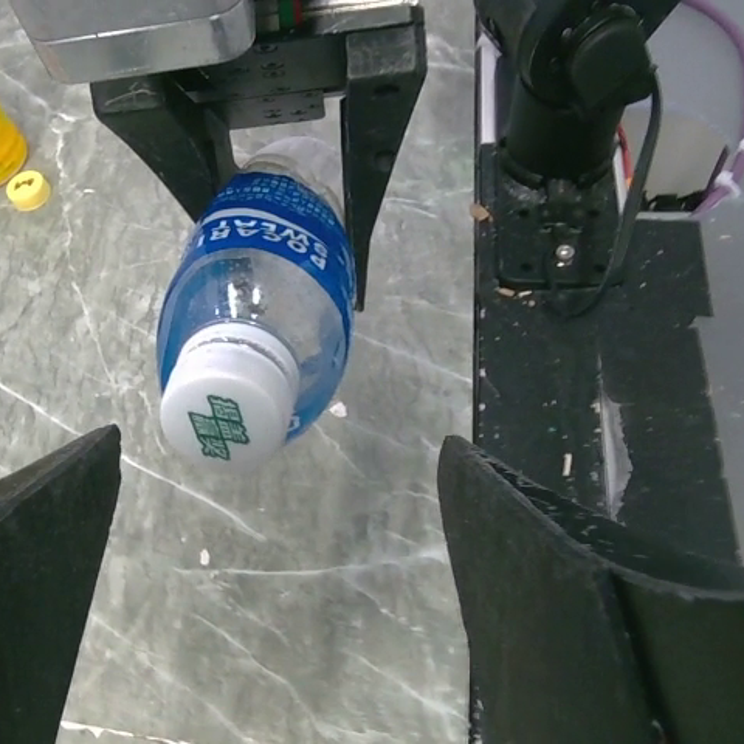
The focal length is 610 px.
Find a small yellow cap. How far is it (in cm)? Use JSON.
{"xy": [28, 189], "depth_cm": 44.9}
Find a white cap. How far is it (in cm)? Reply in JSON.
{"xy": [228, 403], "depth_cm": 13.1}
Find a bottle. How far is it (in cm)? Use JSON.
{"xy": [254, 329], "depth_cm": 14.1}
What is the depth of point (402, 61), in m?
0.153
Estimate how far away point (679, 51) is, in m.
0.417
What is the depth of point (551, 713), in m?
0.082
